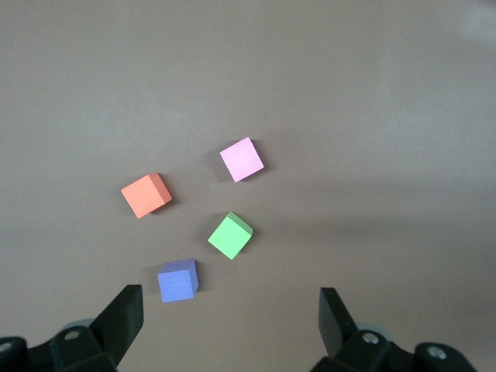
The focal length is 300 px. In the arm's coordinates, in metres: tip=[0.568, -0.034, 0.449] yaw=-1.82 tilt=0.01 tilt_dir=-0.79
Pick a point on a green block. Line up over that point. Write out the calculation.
Green block: pixel (233, 232)
Where the gripper would land: (244, 201)
Offset right in the picture ≈ -0.021 m
Offset up in the picture ≈ -0.052 m
Picture right, in the arm's axes = (cos(yaw), sin(yaw)) = (cos(-1.82), sin(-1.82)) = (-0.247, -0.969)
Picture up, in the arm's axes = (-sin(yaw), cos(yaw)) = (0.969, -0.247)
Move = offset right * picture right + offset up * picture up = -0.021 * (-0.247, -0.969) + (-0.052) * (0.969, -0.247) = (-0.045, 0.033) m
Goal = tip + move = (0.568, -0.034) + (-0.045, 0.033) = (0.523, -0.001) m
Length of the move = sqrt((-0.045)^2 + 0.033^2) = 0.056 m
Lined up before moving (within 0.02 m)? 0.056 >= 0.02, so no
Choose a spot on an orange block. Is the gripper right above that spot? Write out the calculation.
Orange block: pixel (147, 194)
Where the gripper would land: (244, 201)
Offset right in the picture ≈ -0.179 m
Offset up in the picture ≈ 0.026 m
Picture right, in the arm's axes = (cos(yaw), sin(yaw)) = (cos(-1.82), sin(-1.82)) = (-0.247, -0.969)
Picture up, in the arm's axes = (-sin(yaw), cos(yaw)) = (0.969, -0.247)
Move = offset right * picture right + offset up * picture up = -0.179 * (-0.247, -0.969) + 0.026 * (0.969, -0.247) = (0.069, 0.167) m
Goal = tip + move = (0.568, -0.034) + (0.069, 0.167) = (0.637, 0.133) m
Length of the move = sqrt(0.069^2 + 0.167^2) = 0.181 m
Lined up (within 0.02 m)? 0.181 >= 0.02, so no
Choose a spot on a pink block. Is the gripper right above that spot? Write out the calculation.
Pink block: pixel (242, 159)
Where the gripper would land: (244, 201)
Offset right in the picture ≈ -0.002 m
Offset up in the picture ≈ 0.086 m
Picture right, in the arm's axes = (cos(yaw), sin(yaw)) = (cos(-1.82), sin(-1.82)) = (-0.247, -0.969)
Picture up, in the arm's axes = (-sin(yaw), cos(yaw)) = (0.969, -0.247)
Move = offset right * picture right + offset up * picture up = -0.002 * (-0.247, -0.969) + 0.086 * (0.969, -0.247) = (0.084, -0.019) m
Goal = tip + move = (0.568, -0.034) + (0.084, -0.019) = (0.652, -0.053) m
Length of the move = sqrt(0.084^2 + (-0.019)^2) = 0.086 m
Lined up (within 0.02 m)? 0.086 >= 0.02, so no
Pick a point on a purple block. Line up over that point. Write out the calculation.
Purple block: pixel (178, 279)
Where the gripper would land: (244, 201)
Offset right in the picture ≈ -0.130 m
Offset up in the picture ≈ -0.141 m
Picture right, in the arm's axes = (cos(yaw), sin(yaw)) = (cos(-1.82), sin(-1.82)) = (-0.247, -0.969)
Picture up, in the arm's axes = (-sin(yaw), cos(yaw)) = (0.969, -0.247)
Move = offset right * picture right + offset up * picture up = -0.130 * (-0.247, -0.969) + (-0.141) * (0.969, -0.247) = (-0.105, 0.161) m
Goal = tip + move = (0.568, -0.034) + (-0.105, 0.161) = (0.463, 0.127) m
Length of the move = sqrt((-0.105)^2 + 0.161^2) = 0.192 m
Lined up before moving (within 0.02 m)? 0.192 >= 0.02, so no
